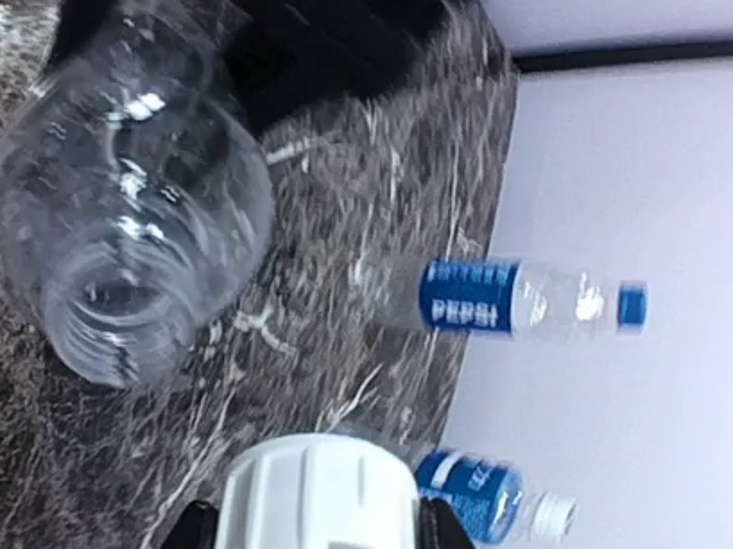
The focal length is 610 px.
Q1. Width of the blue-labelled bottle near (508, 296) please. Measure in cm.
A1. about 5.2 centimeters

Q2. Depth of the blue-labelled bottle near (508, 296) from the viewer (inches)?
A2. about 16.4 inches

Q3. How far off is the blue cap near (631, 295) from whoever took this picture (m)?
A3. about 0.373 meters

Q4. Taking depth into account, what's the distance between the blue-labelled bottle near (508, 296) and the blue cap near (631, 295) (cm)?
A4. about 8.8 centimeters

